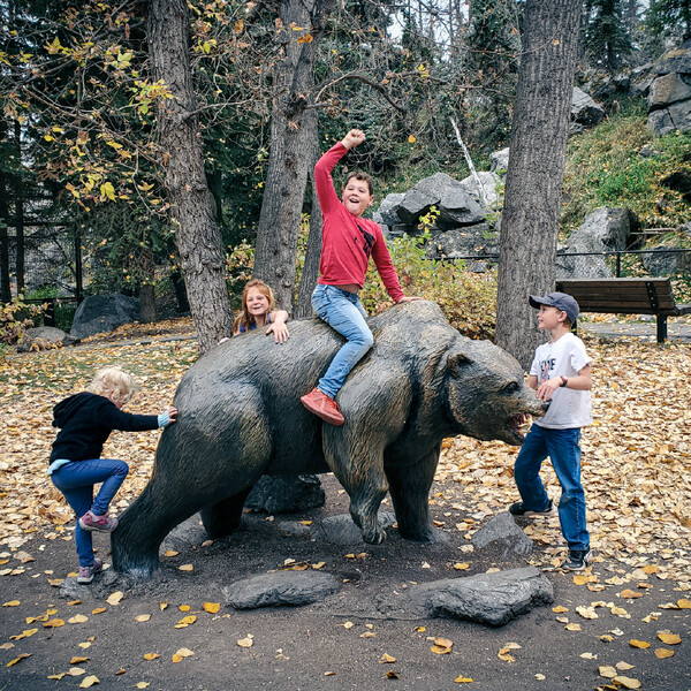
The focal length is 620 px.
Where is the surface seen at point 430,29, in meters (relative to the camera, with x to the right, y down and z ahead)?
(0.94, -3.52, 6.95)

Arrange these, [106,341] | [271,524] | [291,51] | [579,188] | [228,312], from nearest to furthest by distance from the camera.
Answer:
[271,524], [228,312], [291,51], [106,341], [579,188]

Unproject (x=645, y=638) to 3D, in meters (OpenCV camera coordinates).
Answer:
(1.62, 1.58, 3.37)

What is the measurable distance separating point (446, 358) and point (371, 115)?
518 inches

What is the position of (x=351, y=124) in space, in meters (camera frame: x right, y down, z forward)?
(0.18, -6.26, 17.70)

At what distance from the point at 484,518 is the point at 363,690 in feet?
7.91

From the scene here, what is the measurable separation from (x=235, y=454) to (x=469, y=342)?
5.35 ft

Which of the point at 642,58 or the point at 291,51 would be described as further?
the point at 642,58

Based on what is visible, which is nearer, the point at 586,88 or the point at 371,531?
the point at 371,531

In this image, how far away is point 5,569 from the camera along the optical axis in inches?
180

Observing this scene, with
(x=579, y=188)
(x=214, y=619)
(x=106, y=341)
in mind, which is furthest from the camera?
(x=579, y=188)

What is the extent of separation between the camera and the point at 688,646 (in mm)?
3271

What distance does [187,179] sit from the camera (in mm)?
6238

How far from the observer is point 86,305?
18031mm

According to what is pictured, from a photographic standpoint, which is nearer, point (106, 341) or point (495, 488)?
point (495, 488)

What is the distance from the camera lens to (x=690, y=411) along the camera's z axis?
278 inches

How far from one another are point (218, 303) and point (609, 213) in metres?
14.2

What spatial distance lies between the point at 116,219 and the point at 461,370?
474 inches

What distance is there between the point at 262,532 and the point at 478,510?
72.8 inches

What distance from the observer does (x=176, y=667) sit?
320cm

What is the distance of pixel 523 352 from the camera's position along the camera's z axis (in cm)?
763

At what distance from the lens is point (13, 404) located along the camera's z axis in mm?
9047

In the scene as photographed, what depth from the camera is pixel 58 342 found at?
15.2 meters
